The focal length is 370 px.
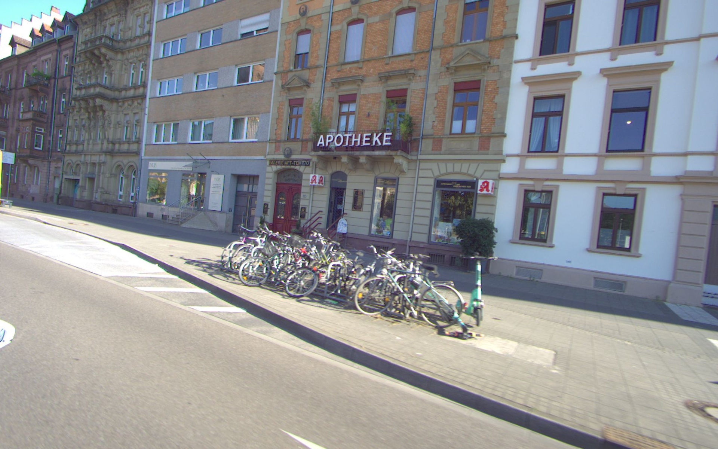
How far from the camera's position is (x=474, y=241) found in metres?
14.3

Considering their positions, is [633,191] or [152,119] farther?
[152,119]

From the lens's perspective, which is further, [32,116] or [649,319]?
[32,116]

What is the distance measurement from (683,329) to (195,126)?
27.3m

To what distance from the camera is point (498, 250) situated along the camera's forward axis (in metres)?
14.7

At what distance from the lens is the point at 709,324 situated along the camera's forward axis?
8959 millimetres

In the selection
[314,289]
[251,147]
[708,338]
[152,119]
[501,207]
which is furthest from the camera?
[152,119]

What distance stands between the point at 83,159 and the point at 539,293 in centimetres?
3757

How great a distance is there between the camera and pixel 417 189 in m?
16.3

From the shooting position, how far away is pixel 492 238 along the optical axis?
46.6 ft

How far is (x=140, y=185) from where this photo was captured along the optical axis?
2838 cm

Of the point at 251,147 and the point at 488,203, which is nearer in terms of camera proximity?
the point at 488,203

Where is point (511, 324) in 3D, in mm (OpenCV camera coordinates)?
(2821, 1629, 6921)

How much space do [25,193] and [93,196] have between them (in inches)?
602

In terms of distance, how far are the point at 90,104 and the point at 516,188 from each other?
110 ft

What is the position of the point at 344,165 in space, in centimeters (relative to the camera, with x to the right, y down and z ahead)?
(-78, -332, 1851)

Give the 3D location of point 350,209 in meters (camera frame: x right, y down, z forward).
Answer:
(-0.47, -1.19, 18.29)

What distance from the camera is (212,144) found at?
78.9ft

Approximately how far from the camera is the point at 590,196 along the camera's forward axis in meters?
13.1

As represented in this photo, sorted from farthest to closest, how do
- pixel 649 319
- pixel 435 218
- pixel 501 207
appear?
pixel 435 218 > pixel 501 207 > pixel 649 319

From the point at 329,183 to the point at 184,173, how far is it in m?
12.5

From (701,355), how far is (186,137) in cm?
2762

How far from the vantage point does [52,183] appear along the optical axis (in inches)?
1445
